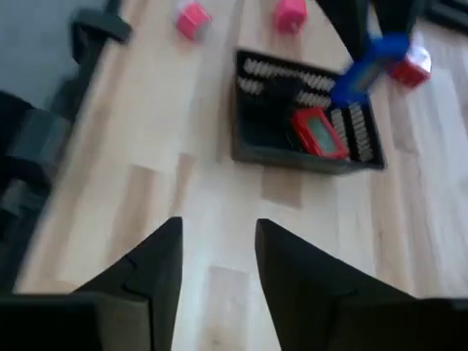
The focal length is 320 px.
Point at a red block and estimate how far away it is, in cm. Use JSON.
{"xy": [409, 72], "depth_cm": 43.3}
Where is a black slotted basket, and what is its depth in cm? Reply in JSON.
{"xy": [356, 122], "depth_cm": 33.9}
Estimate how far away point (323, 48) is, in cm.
43.2
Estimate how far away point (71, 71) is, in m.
0.313
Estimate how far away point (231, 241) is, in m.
0.286
